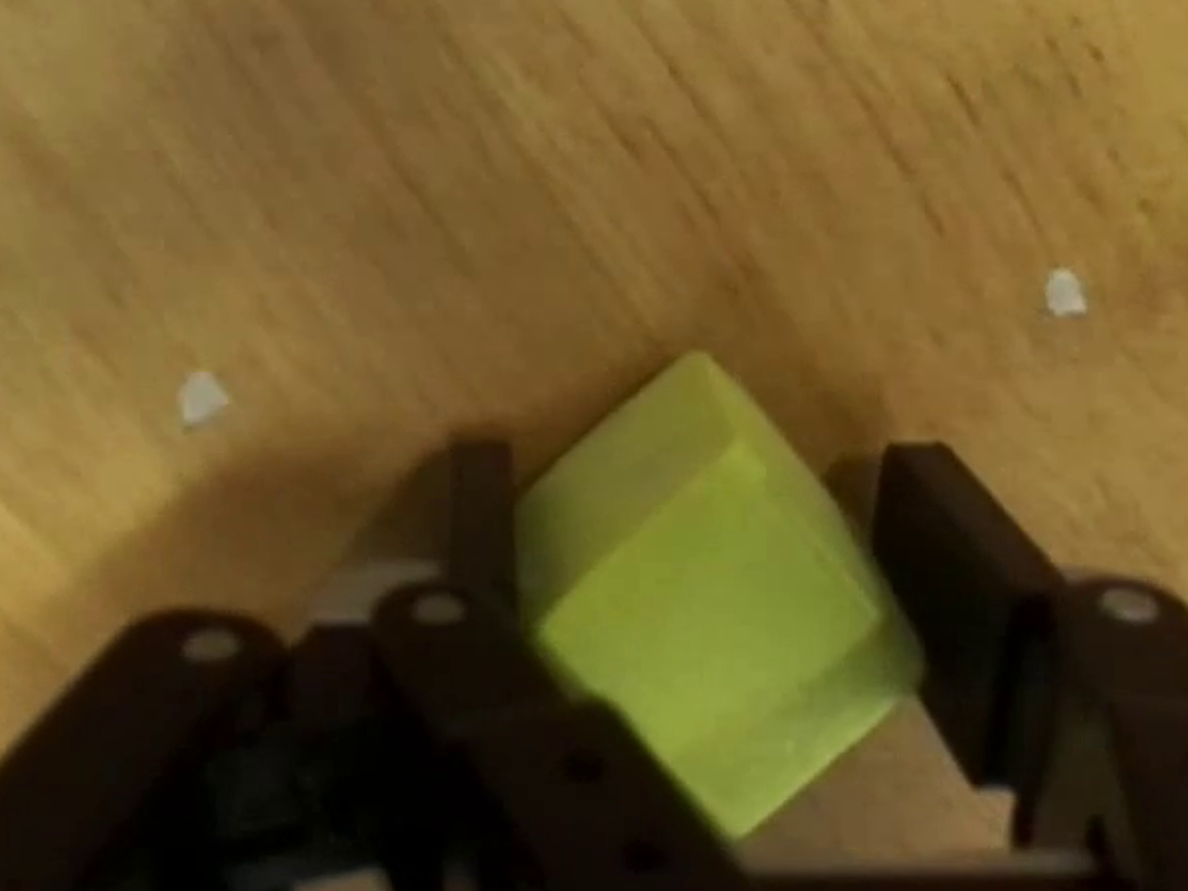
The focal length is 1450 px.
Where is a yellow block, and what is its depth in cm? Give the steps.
Position in the image: (725, 616)
Endpoints: (577, 443), (840, 755)
Size in pixels = sqrt((840 - 577)^2 + (755 - 443)^2) = 408 px
Physical size: about 4.3 cm
Distance from the camera = focal length * physical size / size in pixels = 1450 * 4.3 / 408 = 15.3 cm
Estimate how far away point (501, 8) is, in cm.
15.8
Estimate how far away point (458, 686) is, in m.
0.112
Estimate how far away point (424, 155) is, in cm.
16.1
